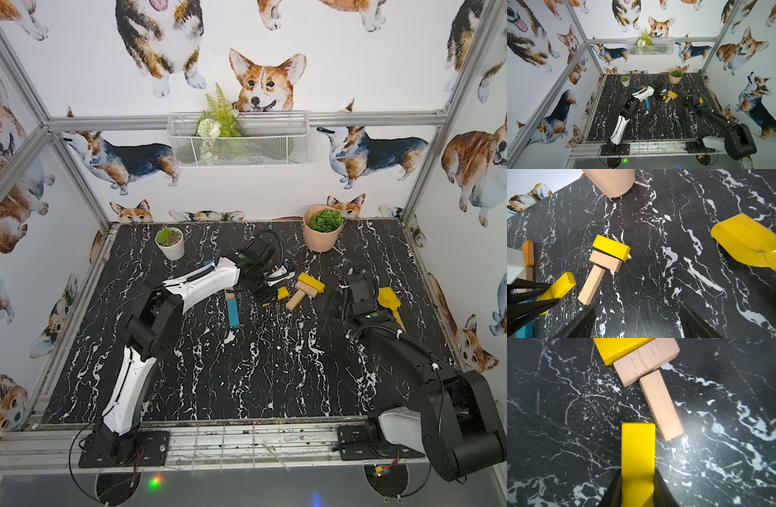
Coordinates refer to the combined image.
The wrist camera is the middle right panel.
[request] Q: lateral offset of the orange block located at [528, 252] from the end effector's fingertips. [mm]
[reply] Looks like 340 mm to the left.
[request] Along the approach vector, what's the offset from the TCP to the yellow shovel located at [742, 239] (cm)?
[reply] Around 7.6 cm to go.
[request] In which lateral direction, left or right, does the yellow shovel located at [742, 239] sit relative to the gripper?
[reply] For the yellow shovel located at [742, 239], it's right.
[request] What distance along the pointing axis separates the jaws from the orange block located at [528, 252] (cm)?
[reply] 19.7 cm.
